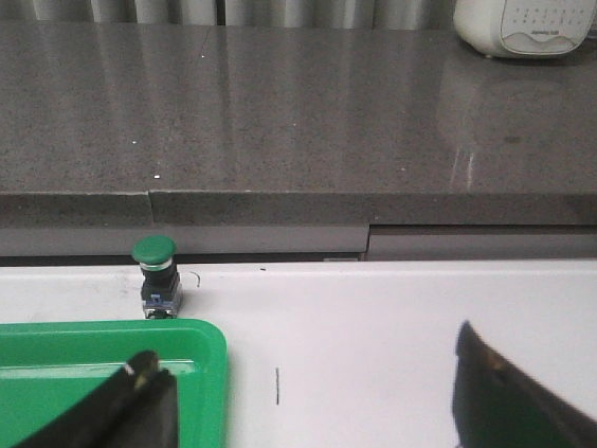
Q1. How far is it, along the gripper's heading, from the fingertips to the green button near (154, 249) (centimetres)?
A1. about 34.1 centimetres

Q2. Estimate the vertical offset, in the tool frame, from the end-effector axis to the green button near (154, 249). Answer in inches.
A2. down: 4.0 inches

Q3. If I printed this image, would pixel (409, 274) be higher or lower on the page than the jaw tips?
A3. higher

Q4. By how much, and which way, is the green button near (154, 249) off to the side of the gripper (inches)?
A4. left: 5.4 inches

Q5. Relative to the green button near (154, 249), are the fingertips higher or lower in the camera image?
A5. lower

